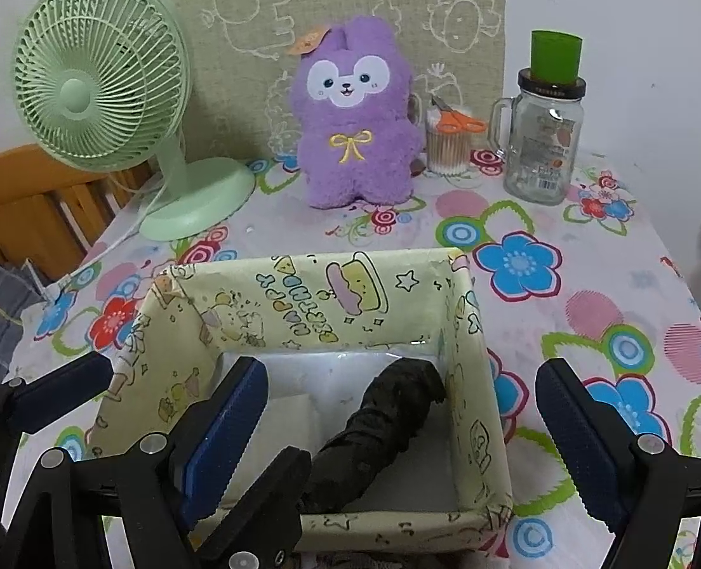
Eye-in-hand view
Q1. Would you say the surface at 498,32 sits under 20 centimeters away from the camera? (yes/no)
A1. no

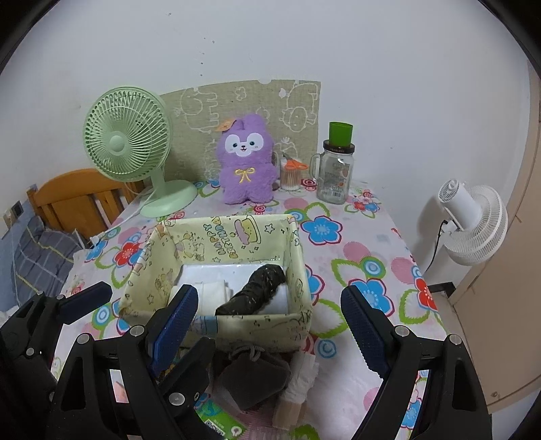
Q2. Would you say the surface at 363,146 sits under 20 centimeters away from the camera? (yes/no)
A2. no

